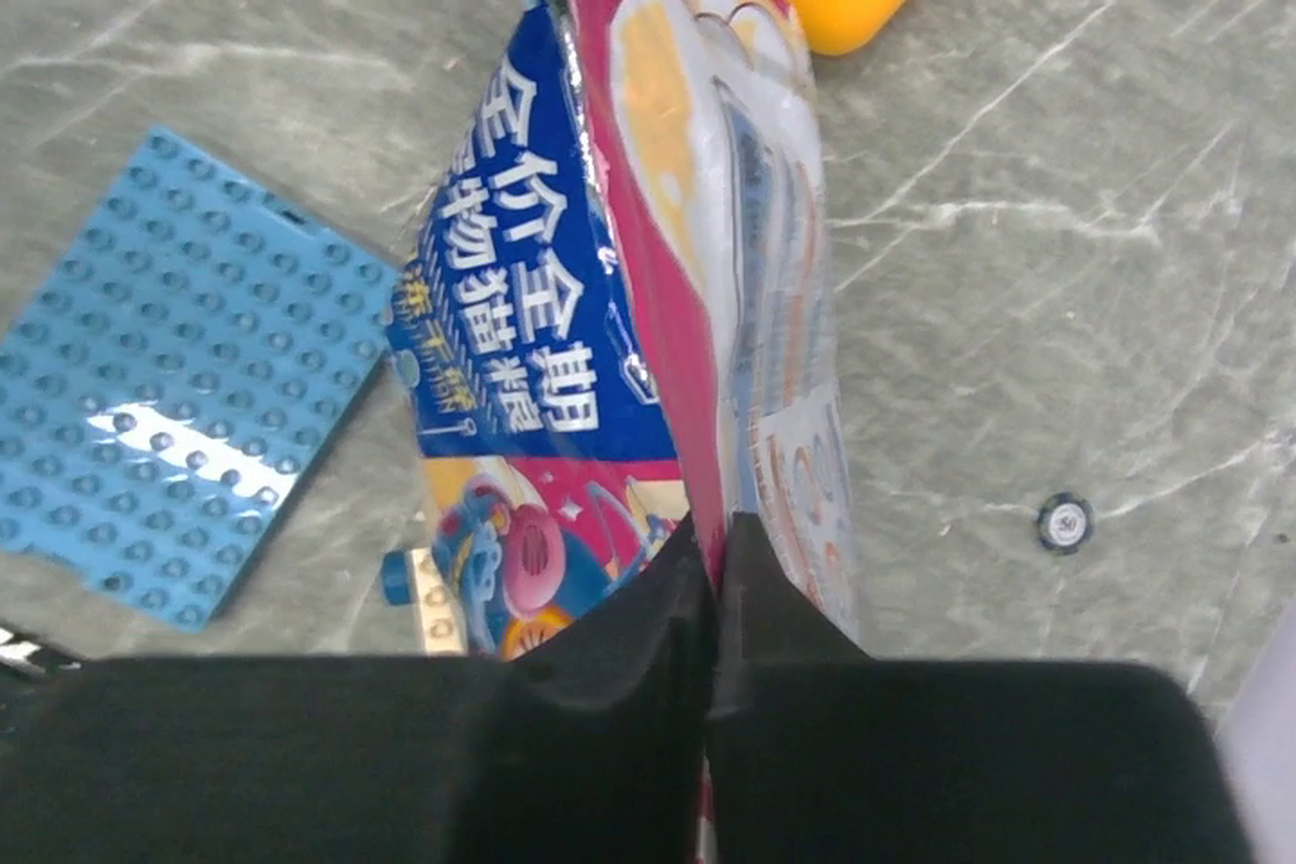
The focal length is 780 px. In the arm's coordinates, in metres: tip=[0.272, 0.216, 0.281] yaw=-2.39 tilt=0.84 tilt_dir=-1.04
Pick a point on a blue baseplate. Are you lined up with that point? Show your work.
Blue baseplate: at (186, 360)
Spot straight below the gripper: (623, 432)
Offset right in the image ≈ -0.195 m
Offset up in the image ≈ 0.036 m
Image right, in the arm's axes = (cos(yaw), sin(yaw)) = (cos(-2.39), sin(-2.39)) = (-0.731, -0.683)
Image up, in the arm's axes = (-sin(yaw), cos(yaw)) = (0.683, -0.731)
Move = offset right × image right + offset up × image up = -0.195 × (-0.731, -0.683) + 0.036 × (0.683, -0.731) = (0.167, 0.107) m
Goal = tip + move = (0.272, 0.216) + (0.167, 0.107) = (0.439, 0.323) m
Length of the move = √(0.167² + 0.107²) = 0.198 m
Lined up (within 0.02 m)? 0.198 ≥ 0.02, so no
